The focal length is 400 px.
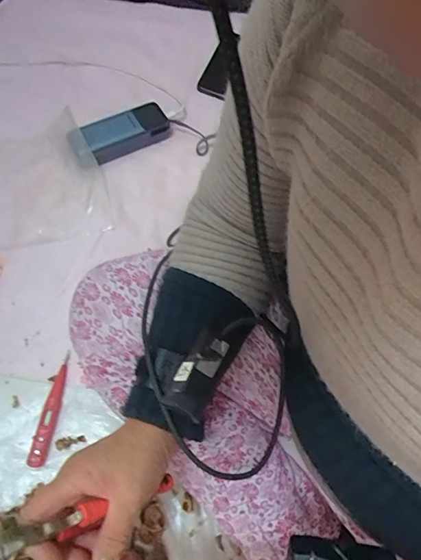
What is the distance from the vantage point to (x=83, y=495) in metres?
0.290

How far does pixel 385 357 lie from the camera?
17.7cm

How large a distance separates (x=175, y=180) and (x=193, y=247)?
11.47 inches

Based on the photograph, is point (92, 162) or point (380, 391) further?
point (92, 162)

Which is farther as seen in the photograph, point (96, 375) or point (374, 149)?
point (96, 375)

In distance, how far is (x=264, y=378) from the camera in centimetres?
40.4

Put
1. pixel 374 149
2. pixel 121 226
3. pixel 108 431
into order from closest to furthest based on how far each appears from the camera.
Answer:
pixel 374 149 < pixel 108 431 < pixel 121 226

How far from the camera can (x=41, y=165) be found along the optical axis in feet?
1.959

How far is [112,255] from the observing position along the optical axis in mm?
573

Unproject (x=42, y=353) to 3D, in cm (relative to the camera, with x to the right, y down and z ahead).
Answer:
(-21.1, 9.3, 50.3)

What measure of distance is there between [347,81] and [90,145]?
503mm

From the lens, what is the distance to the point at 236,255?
0.365 metres

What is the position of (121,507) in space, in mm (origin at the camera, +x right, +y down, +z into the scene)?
(-63, 162, 283)

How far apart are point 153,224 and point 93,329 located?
241 millimetres

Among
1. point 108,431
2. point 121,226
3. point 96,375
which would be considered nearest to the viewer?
point 96,375

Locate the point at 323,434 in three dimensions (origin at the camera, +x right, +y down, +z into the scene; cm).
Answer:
(9.3, 12.8, 32.9)

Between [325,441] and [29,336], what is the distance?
37.8 cm

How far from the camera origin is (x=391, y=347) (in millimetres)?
172

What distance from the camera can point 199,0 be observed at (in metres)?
0.788

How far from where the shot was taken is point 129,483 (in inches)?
11.44

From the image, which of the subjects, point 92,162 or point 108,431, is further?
point 92,162

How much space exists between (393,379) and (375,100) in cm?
12.5

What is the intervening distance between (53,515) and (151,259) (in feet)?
0.826
